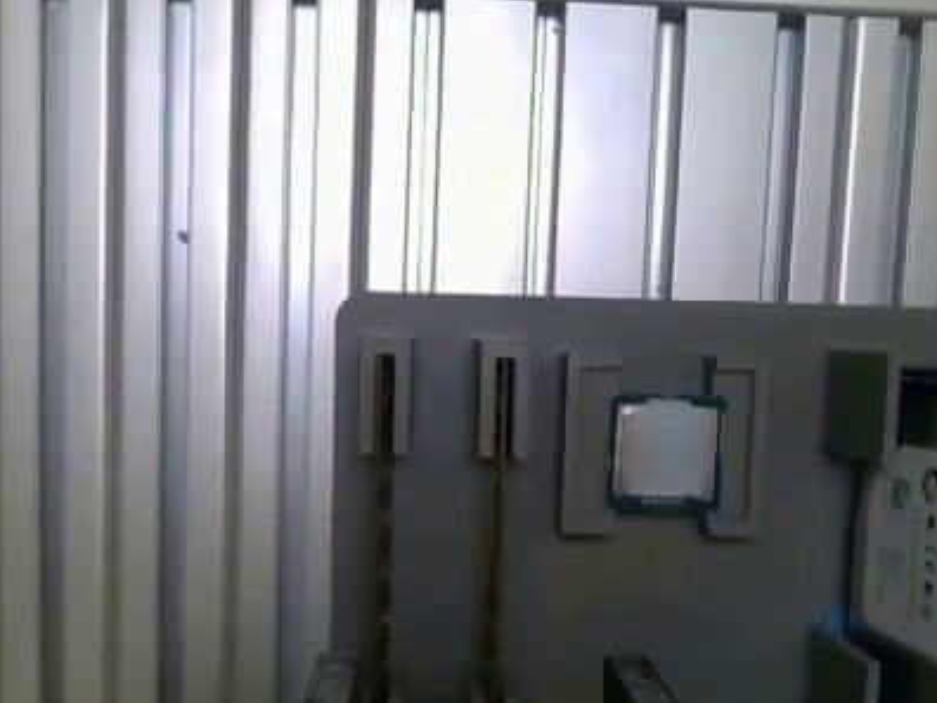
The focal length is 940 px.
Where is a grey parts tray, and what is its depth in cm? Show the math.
Position in the image: (495, 569)
Endpoints: (335, 592), (841, 601)
Size in the image = sqrt((841 - 335)^2 + (601 - 592)^2) = 506 px
Real size: about 16.8 cm
Distance from the camera = focal length * real size / size in the image = 940 * 16.8 / 506 = 31.2 cm
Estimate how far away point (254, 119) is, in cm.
29.9
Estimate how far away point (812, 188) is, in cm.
30.5
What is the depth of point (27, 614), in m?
0.312
